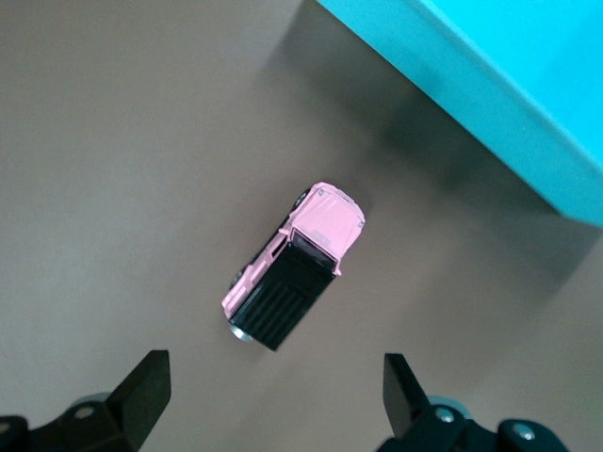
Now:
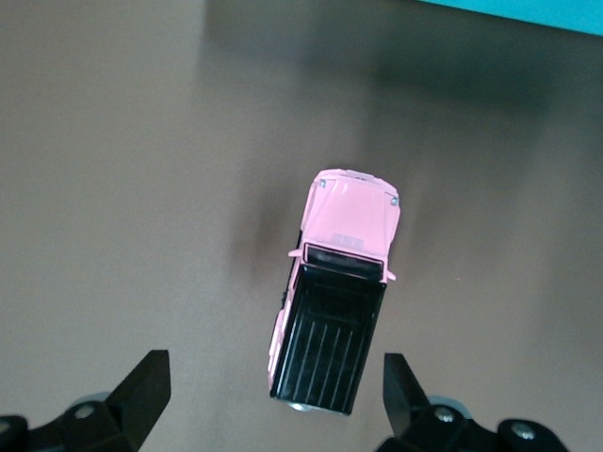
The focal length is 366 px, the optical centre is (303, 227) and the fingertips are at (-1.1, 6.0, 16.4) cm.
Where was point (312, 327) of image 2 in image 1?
[278, 285]
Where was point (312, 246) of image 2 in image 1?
[297, 231]
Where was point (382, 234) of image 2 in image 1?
[344, 243]
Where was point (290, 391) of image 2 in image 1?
[243, 322]
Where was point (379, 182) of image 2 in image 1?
[356, 207]
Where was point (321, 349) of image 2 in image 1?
[277, 302]
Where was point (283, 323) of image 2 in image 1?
[252, 274]
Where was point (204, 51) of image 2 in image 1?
[275, 57]
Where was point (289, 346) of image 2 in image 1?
[256, 291]
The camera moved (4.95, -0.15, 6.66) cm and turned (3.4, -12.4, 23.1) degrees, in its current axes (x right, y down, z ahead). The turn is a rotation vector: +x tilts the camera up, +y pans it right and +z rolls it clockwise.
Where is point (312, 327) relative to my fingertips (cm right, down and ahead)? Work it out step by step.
Same point in image 1: (278, 285)
Lens distortion: small
With the camera's turn undone = (278, 285) rotated by (-3.4, 12.4, -23.1) degrees = (386, 297)
Disparity in x = 386 − 312 = 74 px
Pixels from centre = 386 − 303 = 83 px
Depth = (focal length × move right − pixels from centre × move ahead) / disparity = (366 × 4.95 − 83 × 6.66) / 74 = (1811.7 − 552.78) / 74 = 1258.92 / 74 = 17.0 cm
Right of the camera = (x − centre x) × depth / focal length = (312 − 303) × 17.0 / 366 = 0.4 cm
Down from the camera = (y − centre y) × depth / focal length = (327 − 227) × 17.0 / 366 = 4.6 cm
From the fingertips = (right, down, depth) − fingertips = (0.4, 4.6, 17.0) − (-1.1, 6.0, 16.4) = (1.5, -1.4, 0.6) cm
Is that point where the fingertips would close? maybe
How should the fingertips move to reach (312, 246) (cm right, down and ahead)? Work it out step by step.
Same point in image 1: (297, 231)
Lens distortion: small
With the camera's turn undone = (297, 231) rotated by (-3.4, 12.4, -23.1) degrees = (382, 239)
Disparity in x = 382 − 312 = 70 px
Pixels from centre = 382 − 303 = 79 px
Depth = (focal length × move right − pixels from centre × move ahead) / disparity = (366 × 4.95 − 79 × 6.66) / 70 = (1811.7 − 526.14) / 70 = 1285.56 / 70 = 18.4 cm
Right of the camera = (x − centre x) × depth / focal length = (312 − 303) × 18.4 / 366 = 0.5 cm
Down from the camera = (y − centre y) × depth / focal length = (246 − 227) × 18.4 / 366 = 1.0 cm
From the fingertips = (right, down, depth) − fingertips = (0.5, 1.0, 18.4) − (-1.1, 6.0, 16.4) = (1.6, -5.0, 2.0) cm
Is that point where the fingertips would close? no
